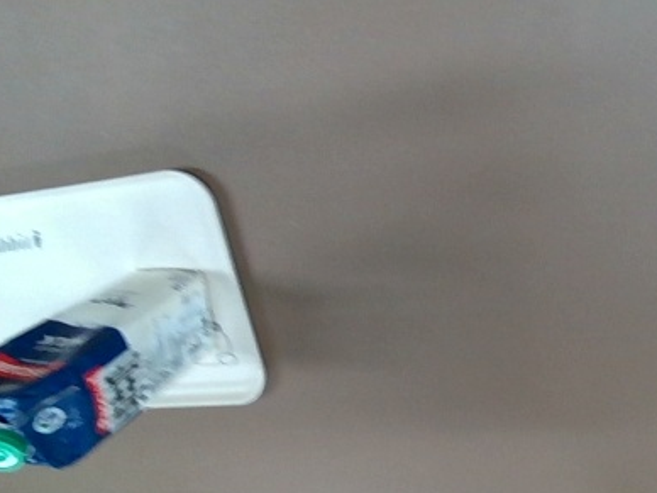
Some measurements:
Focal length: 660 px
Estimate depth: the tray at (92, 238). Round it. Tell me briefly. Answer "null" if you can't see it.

Close to 60 centimeters.

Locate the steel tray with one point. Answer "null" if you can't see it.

null

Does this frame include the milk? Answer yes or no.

yes

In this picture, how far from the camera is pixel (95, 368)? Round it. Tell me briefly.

About 46 centimeters.

